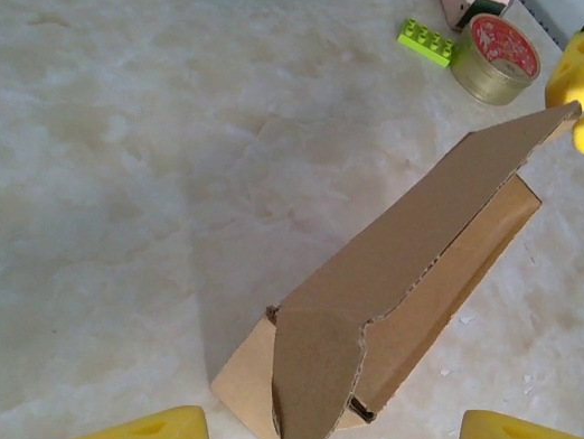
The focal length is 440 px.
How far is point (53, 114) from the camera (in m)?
0.305
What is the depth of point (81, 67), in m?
0.327
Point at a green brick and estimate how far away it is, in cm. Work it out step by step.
Pixel: (427, 43)
Opposite edges: (401, 28), (451, 57)
Size in the image = √((451 - 401)² + (57 - 28)²) = 58 px
True size ≈ 6.4 cm
Depth = focal length × true size / size in the image = 440 × 6.4 / 58 = 48.6 cm
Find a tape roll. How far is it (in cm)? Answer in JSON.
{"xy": [497, 48], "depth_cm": 47.7}
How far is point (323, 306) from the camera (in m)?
0.130
